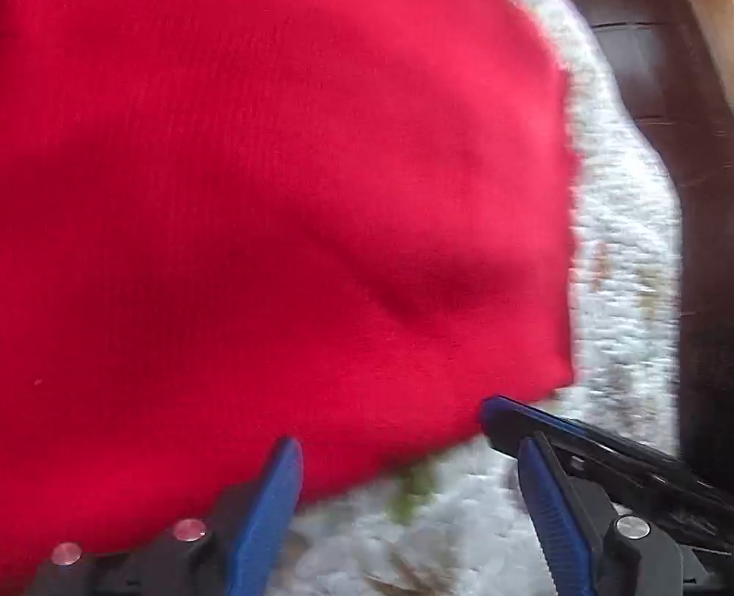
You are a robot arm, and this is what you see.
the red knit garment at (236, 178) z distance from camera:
12 centimetres
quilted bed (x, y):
(382, 588)
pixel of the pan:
not found
